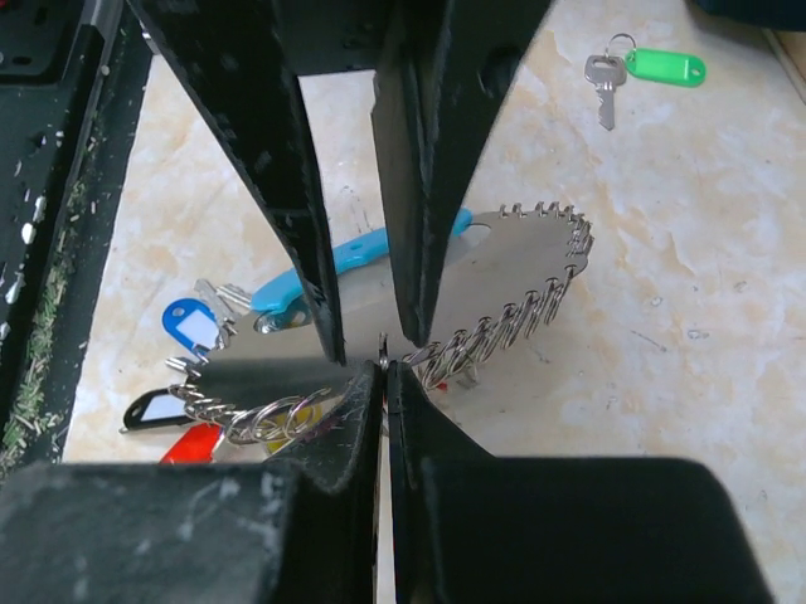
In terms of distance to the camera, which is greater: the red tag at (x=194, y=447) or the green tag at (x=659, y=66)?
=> The green tag.
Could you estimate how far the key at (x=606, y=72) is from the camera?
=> 29.9 centimeters.
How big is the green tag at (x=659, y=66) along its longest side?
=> 4.9 centimeters.
